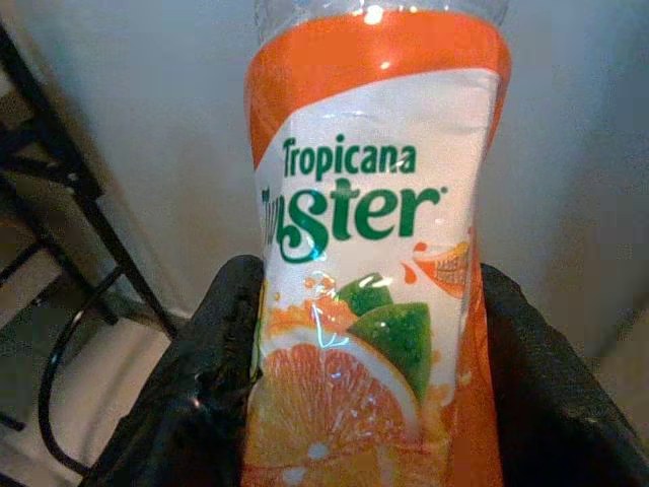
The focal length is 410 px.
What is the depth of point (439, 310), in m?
0.061
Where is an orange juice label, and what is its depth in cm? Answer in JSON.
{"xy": [375, 264], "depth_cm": 6.2}
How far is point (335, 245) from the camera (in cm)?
6.2
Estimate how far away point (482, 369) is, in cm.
6.9
